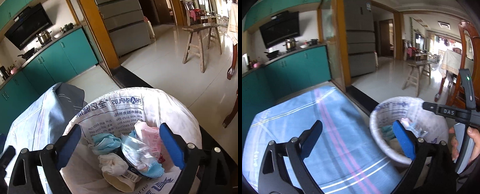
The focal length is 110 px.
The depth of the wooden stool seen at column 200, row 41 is 673 millimetres.
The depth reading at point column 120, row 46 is 1585 millimetres.
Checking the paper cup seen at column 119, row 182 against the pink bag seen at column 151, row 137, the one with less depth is the paper cup.
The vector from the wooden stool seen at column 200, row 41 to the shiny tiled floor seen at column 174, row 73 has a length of 459 millimetres.
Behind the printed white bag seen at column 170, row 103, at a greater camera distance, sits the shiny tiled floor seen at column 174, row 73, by 781 millimetres.
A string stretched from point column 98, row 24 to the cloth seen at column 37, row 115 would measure 1181 millimetres.
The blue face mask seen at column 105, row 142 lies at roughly 242 millimetres from the camera.
